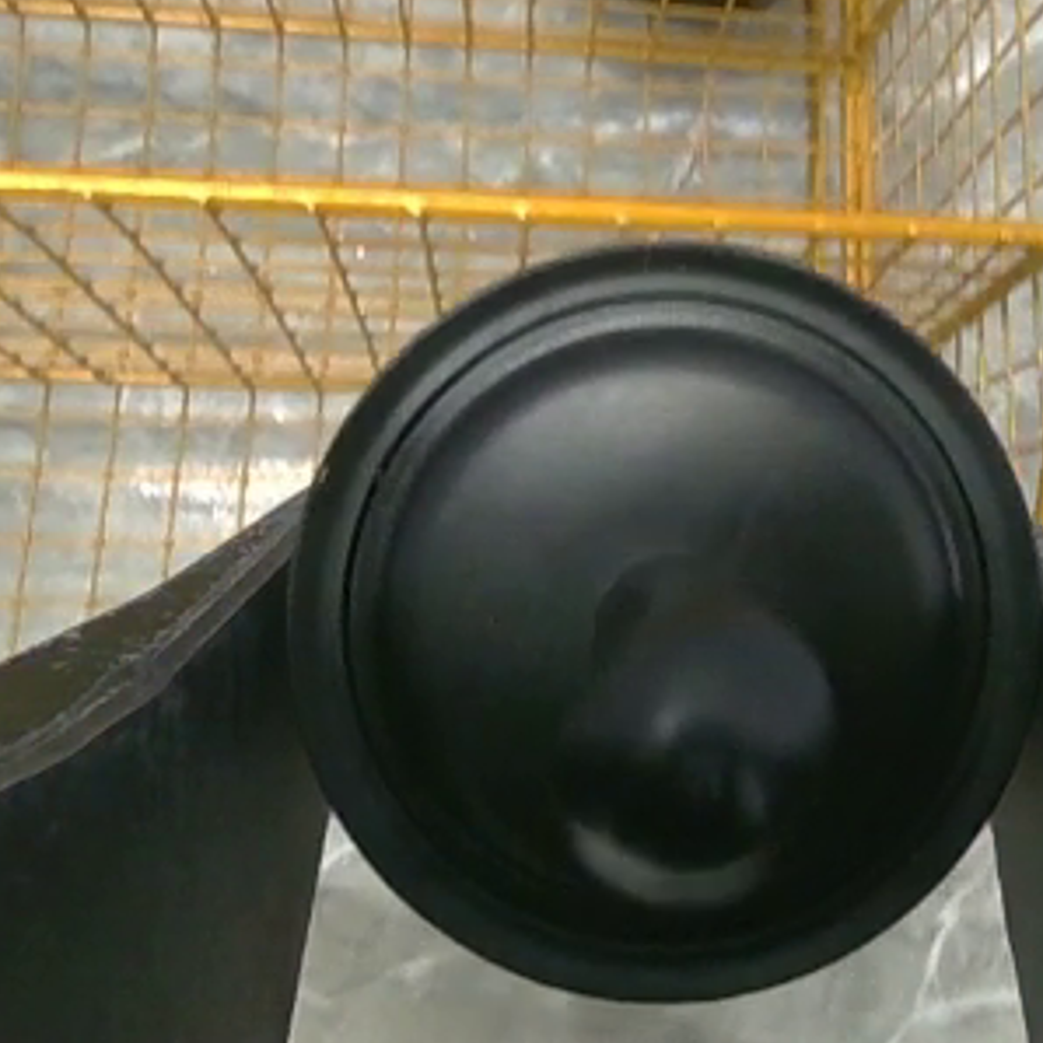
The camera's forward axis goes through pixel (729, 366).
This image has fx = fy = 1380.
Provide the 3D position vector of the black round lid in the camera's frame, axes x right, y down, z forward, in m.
(-0.005, 0.016, 0.108)
